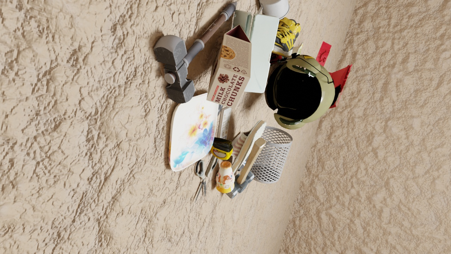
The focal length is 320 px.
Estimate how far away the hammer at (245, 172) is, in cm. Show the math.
Edge pixels: (265, 140), (231, 198)
Real span across the line of sight ≈ 22.3 cm
Apparent span = √((265 - 231)² + (198 - 140)²) = 67 px
Depth = focal length · real span / apparent span = 320 · 22.3 / 67 = 106.5 cm
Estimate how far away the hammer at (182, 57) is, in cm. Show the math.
Edge pixels: (229, 3), (180, 103)
Real span across the line of sight ≈ 25.0 cm
Apparent span = √((229 - 180)² + (103 - 3)²) = 111 px
Depth = focal length · real span / apparent span = 320 · 25.0 / 111 = 72.1 cm
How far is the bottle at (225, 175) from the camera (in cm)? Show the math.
Edge pixels: (226, 160), (224, 193)
Real span across the line of sight ≈ 10.7 cm
Apparent span = √((226 - 224)² + (193 - 160)²) = 33 px
Depth = focal length · real span / apparent span = 320 · 10.7 / 33 = 103.8 cm
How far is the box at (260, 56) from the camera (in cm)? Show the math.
Edge pixels: (260, 14), (245, 92)
Real span across the line of sight ≈ 20.8 cm
Apparent span = √((260 - 245)² + (92 - 14)²) = 79 px
Depth = focal length · real span / apparent span = 320 · 20.8 / 79 = 84.3 cm
